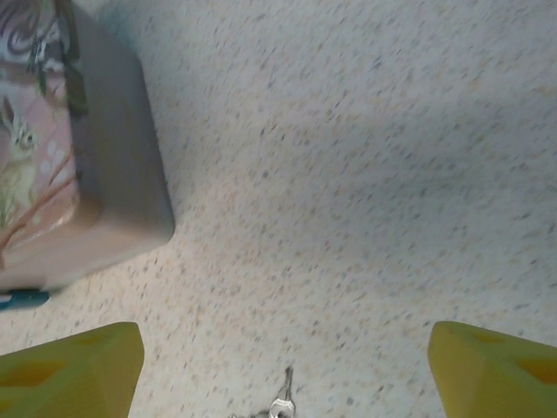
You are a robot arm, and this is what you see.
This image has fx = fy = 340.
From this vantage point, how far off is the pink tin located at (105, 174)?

approx. 19.0 centimeters

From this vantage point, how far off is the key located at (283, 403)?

approx. 19.6 centimeters

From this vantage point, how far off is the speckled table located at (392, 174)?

approx. 20.4 centimeters

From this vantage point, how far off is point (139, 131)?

approx. 24.7 centimeters

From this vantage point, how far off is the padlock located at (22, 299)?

approx. 23.5 centimeters

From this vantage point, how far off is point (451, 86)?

approx. 20.4 centimeters

